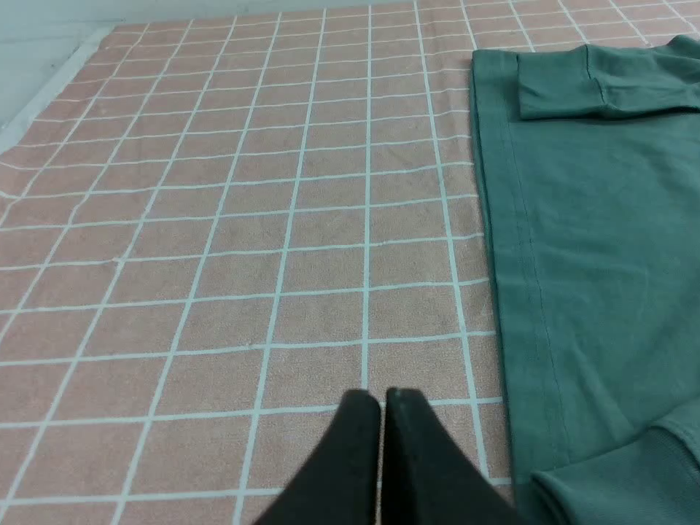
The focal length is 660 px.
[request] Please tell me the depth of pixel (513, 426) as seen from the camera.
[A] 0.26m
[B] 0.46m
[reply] [A]
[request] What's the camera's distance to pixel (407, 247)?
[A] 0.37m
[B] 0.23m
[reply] [A]
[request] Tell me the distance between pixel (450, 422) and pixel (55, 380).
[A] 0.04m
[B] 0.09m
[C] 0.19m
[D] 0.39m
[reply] [C]
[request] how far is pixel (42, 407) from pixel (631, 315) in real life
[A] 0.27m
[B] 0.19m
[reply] [A]
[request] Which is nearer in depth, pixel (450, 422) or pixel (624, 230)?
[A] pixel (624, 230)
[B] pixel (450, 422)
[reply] [B]
